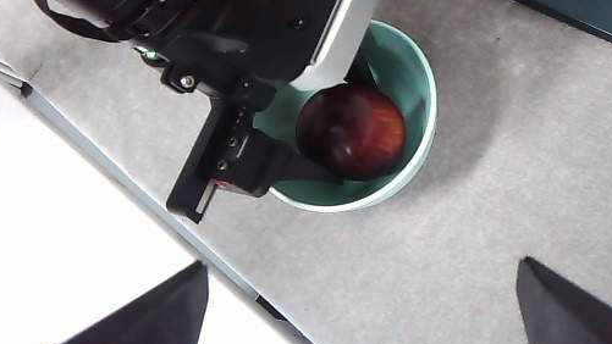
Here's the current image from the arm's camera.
- The bowl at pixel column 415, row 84: left or right of the hand?
- right
- how much do we shift the wrist sideways to center the fingers on the plum
[inches]
- left: 0.2 inches
- In the direction the gripper is pointing, how far off is the bowl? [inches]
- 8.7 inches
- How much more forward travel do the fingers need to be level with the plum? [inches]
- 7.4 inches
